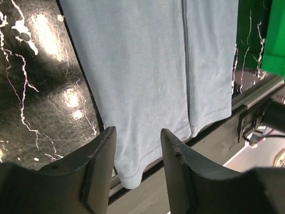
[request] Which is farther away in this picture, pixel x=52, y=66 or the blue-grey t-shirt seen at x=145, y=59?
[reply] blue-grey t-shirt seen at x=145, y=59
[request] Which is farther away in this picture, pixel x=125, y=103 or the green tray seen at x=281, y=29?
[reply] green tray seen at x=281, y=29
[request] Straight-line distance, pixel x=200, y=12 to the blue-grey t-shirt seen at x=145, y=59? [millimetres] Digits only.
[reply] 91
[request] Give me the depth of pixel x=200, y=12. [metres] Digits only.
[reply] 0.235
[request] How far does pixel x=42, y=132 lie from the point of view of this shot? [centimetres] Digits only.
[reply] 18.4
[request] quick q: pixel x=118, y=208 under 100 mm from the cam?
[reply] no
